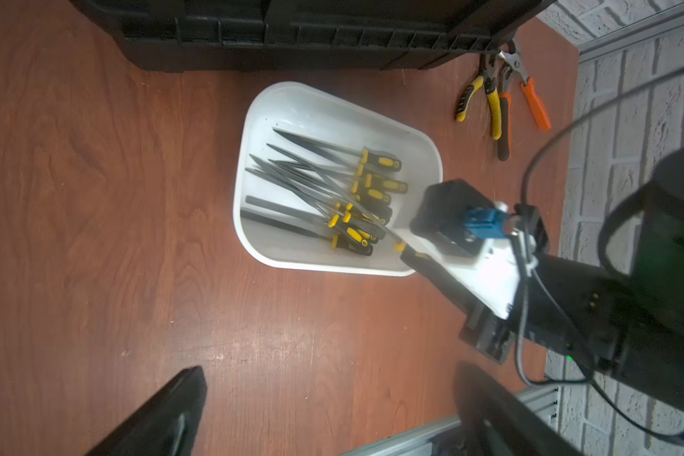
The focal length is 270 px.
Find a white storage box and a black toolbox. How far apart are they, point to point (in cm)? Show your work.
White storage box: pixel (290, 106), depth ≈ 29.2 cm
Black toolbox: pixel (180, 21), depth ≈ 17.1 cm
Gap in the image plane ≈ 5.1 cm
Depth gap = 29.2 - 17.1 = 12.1 cm
Distance = sqrt(gap in the image plane^2 + depth gap^2) = sqrt(5.1^2 + 12.1^2) = 13.1 cm
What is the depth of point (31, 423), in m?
0.235
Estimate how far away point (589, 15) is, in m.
0.555
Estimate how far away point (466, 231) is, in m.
0.159
